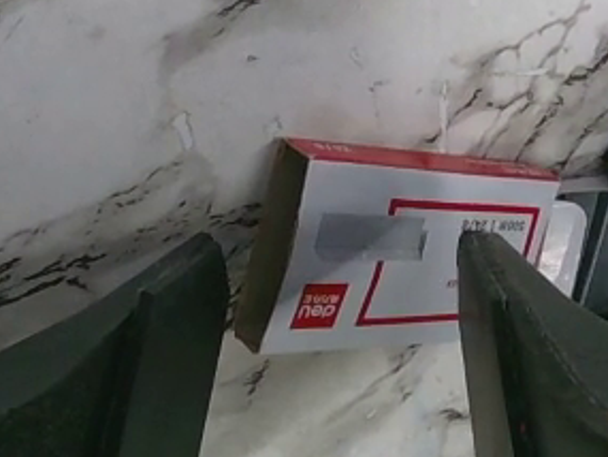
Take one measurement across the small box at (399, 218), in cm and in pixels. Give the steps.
True size ~ 4.0 cm
Opposite edges: (387, 345), (406, 149)
Size in pixels = sqrt((406 - 387)**2 + (345 - 149)**2) = 197 px
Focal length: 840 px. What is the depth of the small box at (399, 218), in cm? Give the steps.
Depth = focal length * true size / size in pixels = 840 * 4.0 / 197 = 17.1 cm
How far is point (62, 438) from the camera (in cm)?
7.2
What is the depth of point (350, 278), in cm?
15.8
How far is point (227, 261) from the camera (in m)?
0.154
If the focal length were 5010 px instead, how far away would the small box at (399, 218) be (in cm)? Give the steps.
Depth = focal length * true size / size in pixels = 5010 * 4.0 / 197 = 101.7 cm
